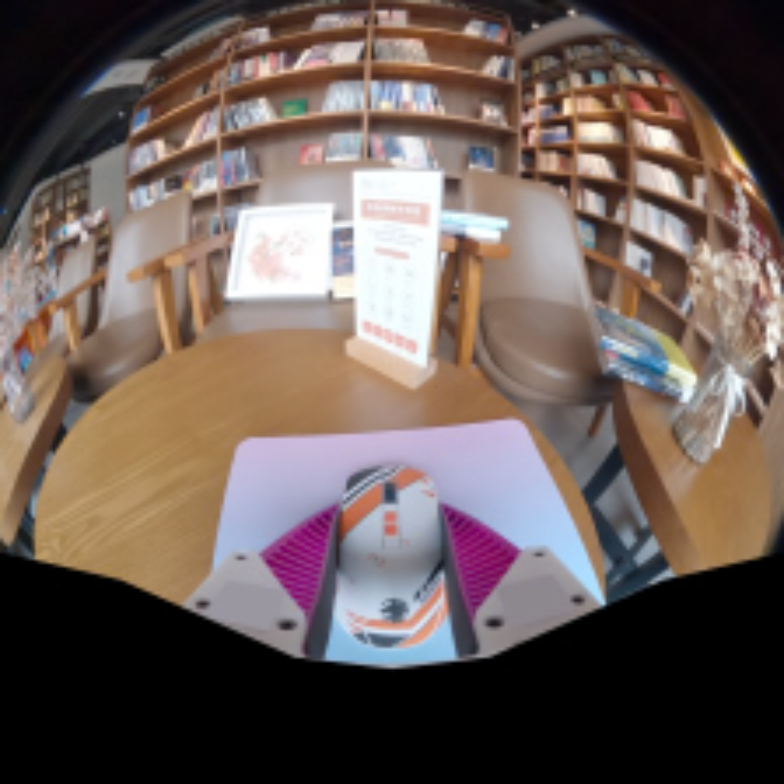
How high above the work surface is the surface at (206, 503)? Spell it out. Zero millimetres.
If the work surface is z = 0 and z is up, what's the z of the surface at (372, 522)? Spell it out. Thirty-nine millimetres.
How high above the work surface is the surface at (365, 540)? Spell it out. Forty millimetres.
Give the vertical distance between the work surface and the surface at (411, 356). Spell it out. Twenty-four millimetres.
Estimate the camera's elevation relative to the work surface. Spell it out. One hundred ninety-three millimetres.
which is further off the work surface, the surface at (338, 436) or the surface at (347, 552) The surface at (347, 552).
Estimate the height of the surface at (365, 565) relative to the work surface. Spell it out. Thirty-nine millimetres.
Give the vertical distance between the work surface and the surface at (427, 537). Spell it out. Thirty-nine millimetres.
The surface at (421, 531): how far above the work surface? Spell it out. Thirty-nine millimetres.
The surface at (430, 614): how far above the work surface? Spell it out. Twenty-two millimetres.
